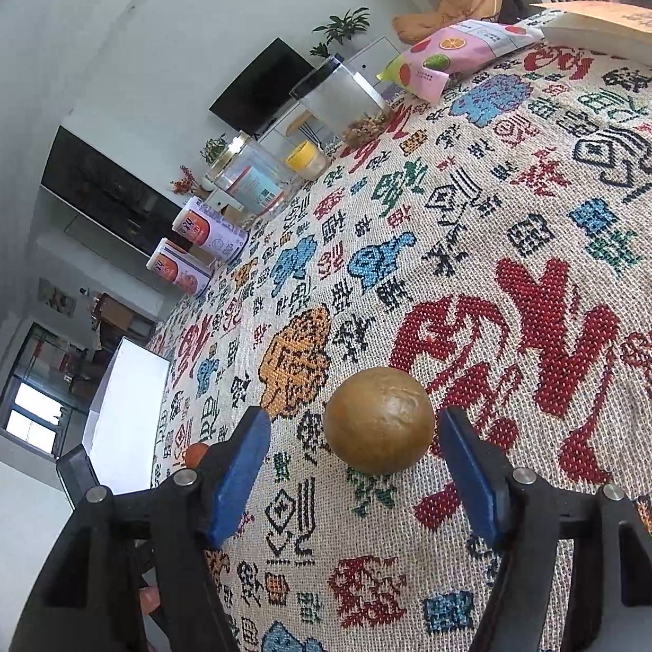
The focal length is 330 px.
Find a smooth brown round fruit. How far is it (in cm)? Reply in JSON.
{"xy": [378, 418], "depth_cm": 12.3}
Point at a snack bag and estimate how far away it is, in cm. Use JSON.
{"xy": [419, 78], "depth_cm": 27.9}
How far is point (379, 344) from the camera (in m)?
0.195
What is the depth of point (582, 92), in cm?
15.8
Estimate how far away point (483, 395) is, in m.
0.136
